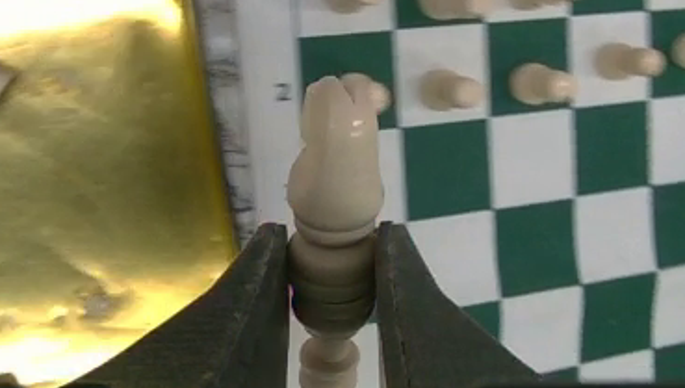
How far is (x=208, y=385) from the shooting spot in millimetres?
78

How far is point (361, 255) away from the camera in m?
0.136

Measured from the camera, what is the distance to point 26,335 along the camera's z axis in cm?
28.4

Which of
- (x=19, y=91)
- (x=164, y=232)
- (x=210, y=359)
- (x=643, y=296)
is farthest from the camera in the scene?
(x=643, y=296)

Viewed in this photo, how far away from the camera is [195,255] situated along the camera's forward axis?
29.4 centimetres

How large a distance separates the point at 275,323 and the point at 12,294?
7.78 inches

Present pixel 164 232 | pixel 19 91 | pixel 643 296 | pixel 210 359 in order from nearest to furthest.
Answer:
pixel 210 359 < pixel 19 91 < pixel 164 232 < pixel 643 296

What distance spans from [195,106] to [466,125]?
105 millimetres

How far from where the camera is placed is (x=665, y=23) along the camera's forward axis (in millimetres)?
327

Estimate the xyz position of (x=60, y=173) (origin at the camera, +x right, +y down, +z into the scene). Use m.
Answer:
(-0.096, -0.007, 0.277)

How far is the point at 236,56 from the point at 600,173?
0.158 meters

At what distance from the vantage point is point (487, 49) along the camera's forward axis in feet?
1.015

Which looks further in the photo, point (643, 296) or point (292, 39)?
point (643, 296)

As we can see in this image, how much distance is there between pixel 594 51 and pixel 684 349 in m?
0.143

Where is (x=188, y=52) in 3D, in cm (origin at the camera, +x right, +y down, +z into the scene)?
(-5.3, -4.9, 27.9)

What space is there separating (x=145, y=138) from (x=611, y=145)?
187 mm

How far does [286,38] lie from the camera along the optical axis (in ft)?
0.950

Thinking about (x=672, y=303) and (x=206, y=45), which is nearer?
(x=206, y=45)

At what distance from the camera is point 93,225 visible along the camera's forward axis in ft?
0.929

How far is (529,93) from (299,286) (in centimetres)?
19.5

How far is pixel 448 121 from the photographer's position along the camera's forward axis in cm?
31.1

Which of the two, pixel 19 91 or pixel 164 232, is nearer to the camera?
pixel 19 91

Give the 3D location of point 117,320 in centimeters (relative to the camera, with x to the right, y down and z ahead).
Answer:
(-7.9, 4.4, 29.1)
